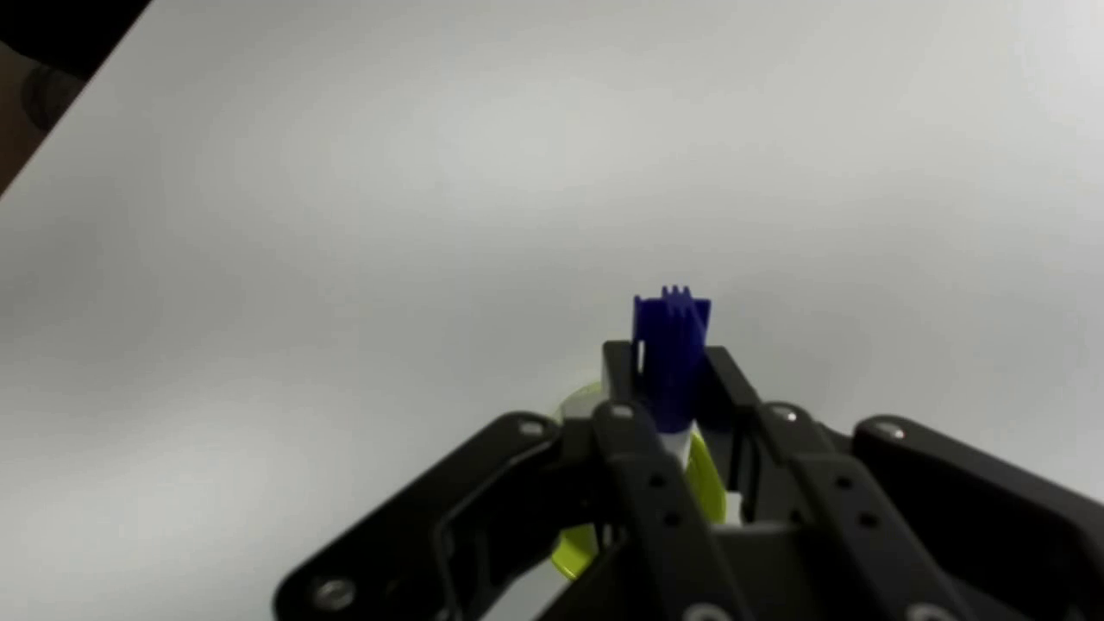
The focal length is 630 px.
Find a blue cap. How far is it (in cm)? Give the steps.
Pixel: (668, 316)
Endpoints: (666, 432), (673, 287)
Apparent size = √((673 − 666)² + (432 − 287)²) = 145 px
Actual size ≈ 3.8 cm
Depth = focal length × actual size / apparent size = 630 × 3.8 / 145 = 16.5 cm
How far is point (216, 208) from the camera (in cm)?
37.3
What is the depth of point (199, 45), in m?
0.369
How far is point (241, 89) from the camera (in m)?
0.369
